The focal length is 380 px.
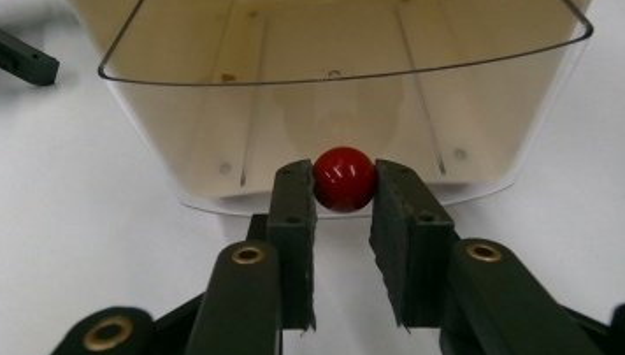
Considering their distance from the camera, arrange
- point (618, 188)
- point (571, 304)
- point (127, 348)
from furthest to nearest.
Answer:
point (618, 188) → point (571, 304) → point (127, 348)

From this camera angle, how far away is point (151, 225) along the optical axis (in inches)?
6.43

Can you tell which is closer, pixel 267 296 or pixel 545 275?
pixel 267 296

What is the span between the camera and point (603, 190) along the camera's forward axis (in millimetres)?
154

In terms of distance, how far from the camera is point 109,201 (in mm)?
173

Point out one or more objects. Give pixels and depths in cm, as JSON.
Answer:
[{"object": "red ball knob", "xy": [344, 180], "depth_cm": 9.5}]

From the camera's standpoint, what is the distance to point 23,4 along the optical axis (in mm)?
313

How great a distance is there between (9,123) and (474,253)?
9.96 inches

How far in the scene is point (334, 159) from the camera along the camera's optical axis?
0.098 meters

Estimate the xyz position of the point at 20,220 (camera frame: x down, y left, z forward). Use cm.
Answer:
(1.9, 13.1, 17.0)

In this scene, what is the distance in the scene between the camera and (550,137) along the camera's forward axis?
0.174 metres

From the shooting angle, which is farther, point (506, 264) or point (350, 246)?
point (350, 246)

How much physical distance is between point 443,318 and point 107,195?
6.20 inches

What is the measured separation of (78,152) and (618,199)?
24.8 centimetres

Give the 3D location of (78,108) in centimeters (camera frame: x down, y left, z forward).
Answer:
(-4.0, 13.6, 21.9)

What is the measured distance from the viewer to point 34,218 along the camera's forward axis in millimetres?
171

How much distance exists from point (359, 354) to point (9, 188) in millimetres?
180

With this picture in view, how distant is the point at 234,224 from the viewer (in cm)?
16.1
